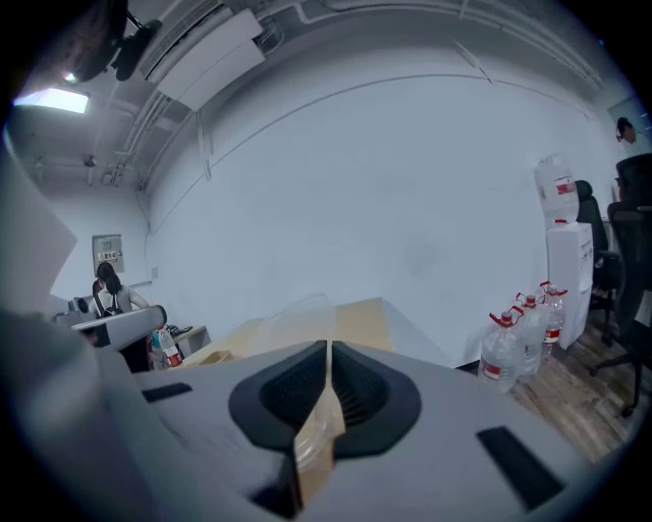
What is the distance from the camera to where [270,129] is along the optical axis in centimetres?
88.2

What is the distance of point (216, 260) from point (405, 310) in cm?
147.1

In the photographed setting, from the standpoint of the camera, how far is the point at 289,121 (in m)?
0.841

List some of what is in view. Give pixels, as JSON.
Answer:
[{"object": "water dispenser", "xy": [563, 249]}, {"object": "person", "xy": [107, 288]}]

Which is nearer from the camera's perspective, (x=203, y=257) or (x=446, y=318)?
(x=446, y=318)

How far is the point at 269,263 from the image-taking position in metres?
1.007

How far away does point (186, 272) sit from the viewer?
4.248 ft

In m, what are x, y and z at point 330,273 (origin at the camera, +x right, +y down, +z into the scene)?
(0.012, 0.060, 0.911)

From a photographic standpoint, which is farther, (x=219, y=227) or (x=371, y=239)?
(x=219, y=227)

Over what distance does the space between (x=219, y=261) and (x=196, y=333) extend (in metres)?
1.133

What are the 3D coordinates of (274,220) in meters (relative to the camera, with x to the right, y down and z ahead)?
(-0.354, -0.281, 0.958)

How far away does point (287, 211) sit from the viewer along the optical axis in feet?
3.045

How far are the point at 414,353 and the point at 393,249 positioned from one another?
2.246 feet

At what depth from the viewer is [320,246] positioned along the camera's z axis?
90.6 cm

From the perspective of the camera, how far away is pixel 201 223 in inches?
45.28

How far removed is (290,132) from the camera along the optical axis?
2.790ft

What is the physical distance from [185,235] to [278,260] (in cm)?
119.4

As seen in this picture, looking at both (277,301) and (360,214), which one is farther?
(277,301)
